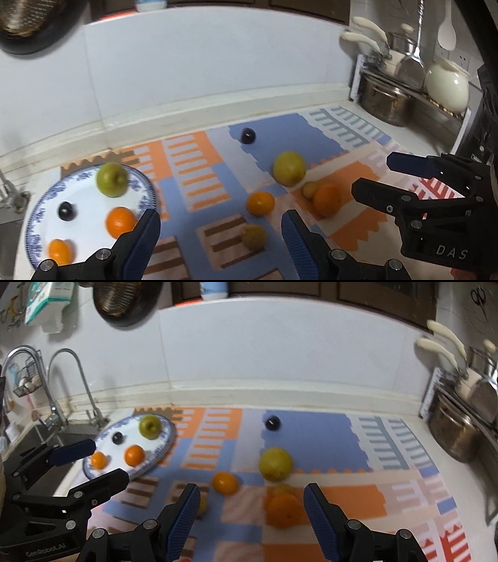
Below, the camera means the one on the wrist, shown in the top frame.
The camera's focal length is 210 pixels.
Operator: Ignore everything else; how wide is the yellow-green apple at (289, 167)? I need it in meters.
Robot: approximately 0.049 m
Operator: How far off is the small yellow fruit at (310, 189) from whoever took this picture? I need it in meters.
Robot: approximately 0.269 m
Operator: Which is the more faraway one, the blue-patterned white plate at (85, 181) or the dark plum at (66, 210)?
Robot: the blue-patterned white plate
